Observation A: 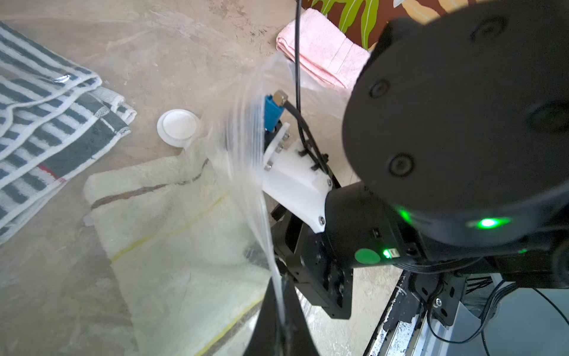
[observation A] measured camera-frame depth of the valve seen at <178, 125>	0.28 m.
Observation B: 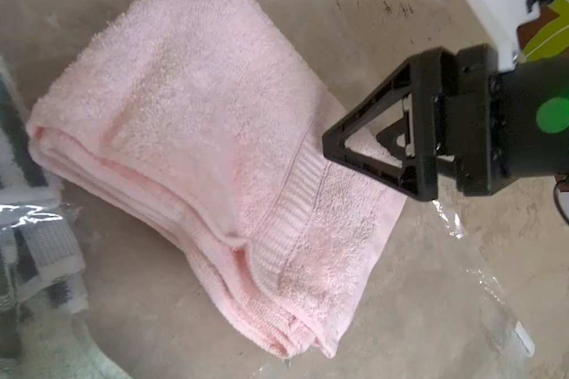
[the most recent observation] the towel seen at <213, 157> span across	0.14 m.
